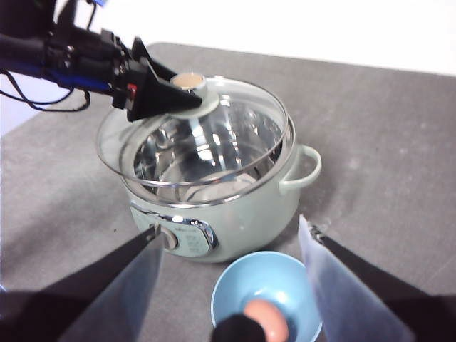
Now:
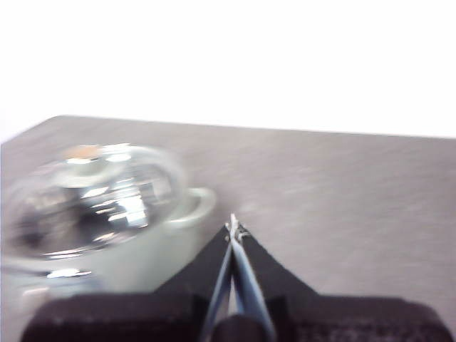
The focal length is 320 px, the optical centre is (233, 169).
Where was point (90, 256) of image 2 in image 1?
[200, 210]
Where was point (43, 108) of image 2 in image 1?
[144, 33]
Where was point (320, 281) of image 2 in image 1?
[429, 260]
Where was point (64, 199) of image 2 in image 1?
[172, 140]
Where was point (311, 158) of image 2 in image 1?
[433, 110]
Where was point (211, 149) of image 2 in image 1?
[313, 90]
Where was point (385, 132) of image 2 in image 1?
out of view
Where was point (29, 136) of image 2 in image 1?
hidden
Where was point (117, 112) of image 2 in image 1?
[214, 40]
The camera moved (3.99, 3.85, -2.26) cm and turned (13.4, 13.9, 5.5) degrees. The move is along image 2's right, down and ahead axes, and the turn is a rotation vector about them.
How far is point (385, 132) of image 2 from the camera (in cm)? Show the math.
Same point in image 1: out of view, so can't triangulate
Depth by eye: about 77.3 cm
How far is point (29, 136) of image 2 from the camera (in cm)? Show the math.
Same point in image 1: hidden, so can't triangulate
Depth by eye: about 92.9 cm
